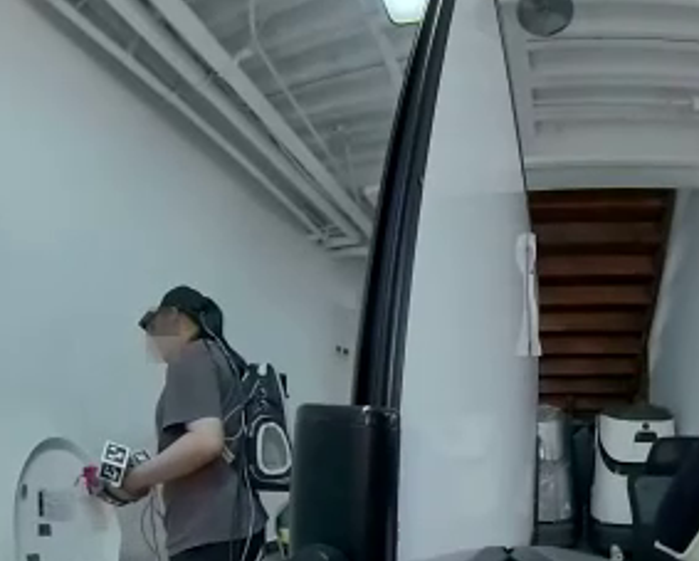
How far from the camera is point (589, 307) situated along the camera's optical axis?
8.317ft

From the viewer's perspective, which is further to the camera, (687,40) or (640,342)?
(640,342)

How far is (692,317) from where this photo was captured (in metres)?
1.75

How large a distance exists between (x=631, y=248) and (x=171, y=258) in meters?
2.89

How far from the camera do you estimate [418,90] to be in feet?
0.73

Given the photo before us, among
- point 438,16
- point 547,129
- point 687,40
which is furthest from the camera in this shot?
point 547,129

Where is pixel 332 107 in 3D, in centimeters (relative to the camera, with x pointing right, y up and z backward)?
(-14.3, 104.2, -231.7)

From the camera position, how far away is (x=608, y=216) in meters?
2.16

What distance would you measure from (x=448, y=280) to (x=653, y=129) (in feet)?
7.73

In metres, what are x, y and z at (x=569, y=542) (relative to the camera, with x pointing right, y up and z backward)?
(1.333, -1.725, -1.758)

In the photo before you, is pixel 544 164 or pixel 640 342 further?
pixel 640 342

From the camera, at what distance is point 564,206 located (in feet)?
7.12

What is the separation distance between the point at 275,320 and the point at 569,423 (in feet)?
7.42

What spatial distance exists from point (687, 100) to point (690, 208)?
31.81 inches

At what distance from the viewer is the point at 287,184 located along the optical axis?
2520mm

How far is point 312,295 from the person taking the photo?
2945 mm

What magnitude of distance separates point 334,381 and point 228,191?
63.66 inches

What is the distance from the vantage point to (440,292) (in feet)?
0.77

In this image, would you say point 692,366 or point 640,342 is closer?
point 692,366

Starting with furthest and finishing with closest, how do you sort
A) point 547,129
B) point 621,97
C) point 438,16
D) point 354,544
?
point 547,129, point 621,97, point 438,16, point 354,544

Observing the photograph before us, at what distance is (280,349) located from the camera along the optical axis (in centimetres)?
258.8

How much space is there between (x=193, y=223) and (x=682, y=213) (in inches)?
119.90

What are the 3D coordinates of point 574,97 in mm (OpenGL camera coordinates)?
(1144, 1083, -1768)
